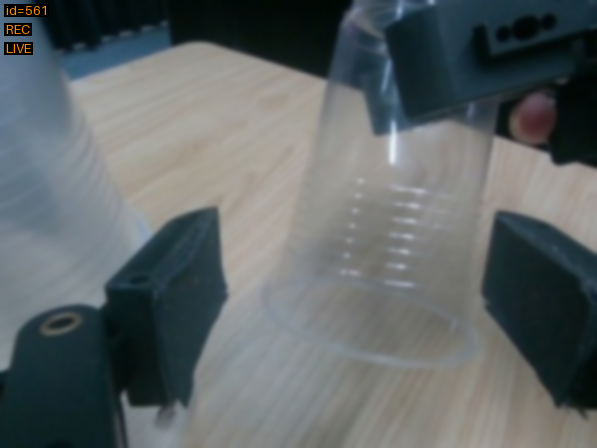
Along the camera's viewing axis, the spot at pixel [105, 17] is 210.4 cm out.
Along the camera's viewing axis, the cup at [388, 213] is 10.3 cm out.
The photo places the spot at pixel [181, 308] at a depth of 7.9 cm.
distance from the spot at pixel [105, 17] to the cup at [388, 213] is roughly 247.5 cm
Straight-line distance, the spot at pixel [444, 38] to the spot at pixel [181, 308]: 8.1 cm.
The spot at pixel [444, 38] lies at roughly 9.0 cm from the camera.
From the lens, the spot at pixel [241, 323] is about 21.4 cm away.
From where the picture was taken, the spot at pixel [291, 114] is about 38.9 cm away.
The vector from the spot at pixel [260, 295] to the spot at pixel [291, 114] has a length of 21.8 cm.
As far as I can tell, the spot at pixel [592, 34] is 8.7 cm from the camera.
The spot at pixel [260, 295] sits 22.7 cm from the camera.
